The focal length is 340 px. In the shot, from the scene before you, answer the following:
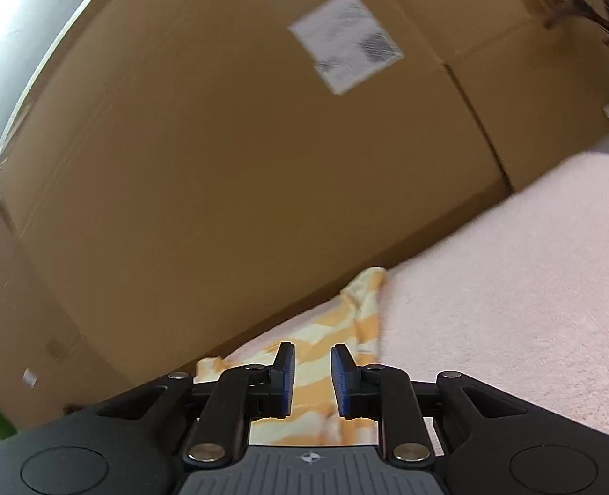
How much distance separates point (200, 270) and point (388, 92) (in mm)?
311

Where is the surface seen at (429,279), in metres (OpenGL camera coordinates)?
(0.113, -0.028, -0.303)

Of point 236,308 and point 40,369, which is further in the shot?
point 40,369

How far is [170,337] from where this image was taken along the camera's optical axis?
492mm

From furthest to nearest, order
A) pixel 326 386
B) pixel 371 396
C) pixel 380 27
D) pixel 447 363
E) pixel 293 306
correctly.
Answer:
pixel 293 306, pixel 380 27, pixel 326 386, pixel 447 363, pixel 371 396

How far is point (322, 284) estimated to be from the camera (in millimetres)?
429

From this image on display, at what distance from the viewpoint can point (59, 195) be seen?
420 mm

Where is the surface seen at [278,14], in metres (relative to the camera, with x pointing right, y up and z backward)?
(-0.028, 0.247, -0.312)

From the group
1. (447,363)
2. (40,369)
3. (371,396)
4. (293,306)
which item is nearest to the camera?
(371,396)

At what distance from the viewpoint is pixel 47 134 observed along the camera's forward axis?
39.0cm

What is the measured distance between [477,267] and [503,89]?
0.691 feet

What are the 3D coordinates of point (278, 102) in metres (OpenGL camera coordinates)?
(-0.028, 0.153, -0.349)

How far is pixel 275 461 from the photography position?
0.170ft

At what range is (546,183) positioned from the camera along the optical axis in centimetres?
28.8

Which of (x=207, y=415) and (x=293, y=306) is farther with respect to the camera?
(x=293, y=306)

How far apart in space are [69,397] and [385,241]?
30.81 inches

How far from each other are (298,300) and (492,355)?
0.29m

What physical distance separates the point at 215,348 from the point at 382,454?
0.47 metres

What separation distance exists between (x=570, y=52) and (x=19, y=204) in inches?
32.44

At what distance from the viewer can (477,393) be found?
7.8 cm

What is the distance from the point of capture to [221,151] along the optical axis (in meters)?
0.38

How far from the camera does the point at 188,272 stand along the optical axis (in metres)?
0.44
